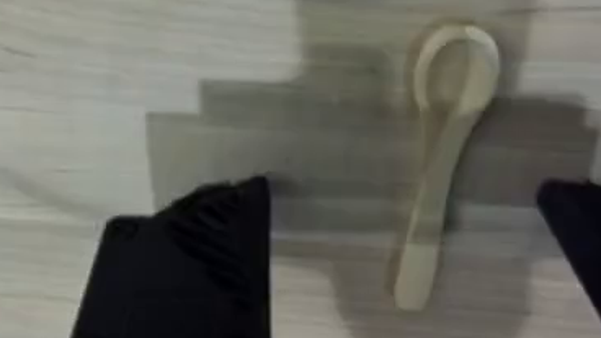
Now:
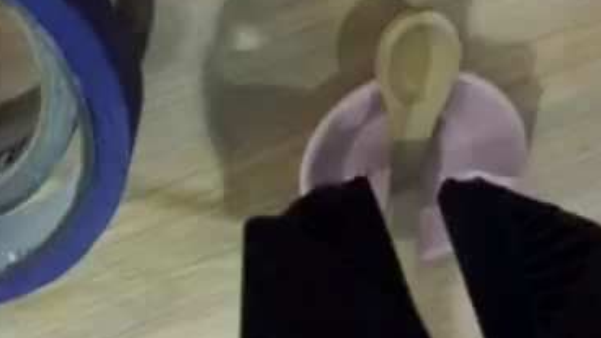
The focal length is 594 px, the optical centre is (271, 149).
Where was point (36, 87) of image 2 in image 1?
out of view
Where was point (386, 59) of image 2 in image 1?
moved
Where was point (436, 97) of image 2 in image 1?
moved
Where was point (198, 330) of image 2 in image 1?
out of view
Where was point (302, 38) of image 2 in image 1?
out of view
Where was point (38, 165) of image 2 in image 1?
out of view
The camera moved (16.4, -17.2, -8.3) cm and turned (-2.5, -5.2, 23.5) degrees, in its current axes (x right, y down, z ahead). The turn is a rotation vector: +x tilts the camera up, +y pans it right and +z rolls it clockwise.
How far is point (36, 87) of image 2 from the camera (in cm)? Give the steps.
In image 1: out of view, so can't triangulate
Depth by eye ≈ 19.2 cm
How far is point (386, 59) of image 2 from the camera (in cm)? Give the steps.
In image 1: it moved, so can't triangulate
Depth by eye ≈ 18.1 cm
